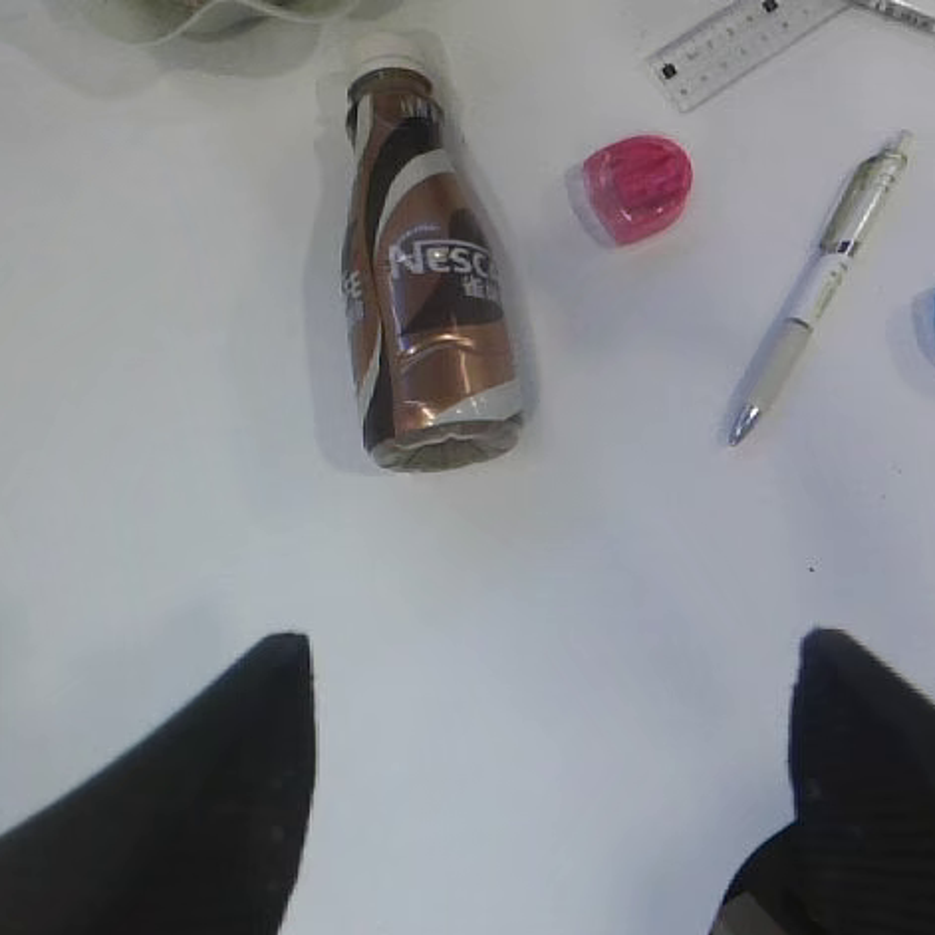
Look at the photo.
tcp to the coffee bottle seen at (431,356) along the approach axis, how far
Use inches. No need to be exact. 9 in
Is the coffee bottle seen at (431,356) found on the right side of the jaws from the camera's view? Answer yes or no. no
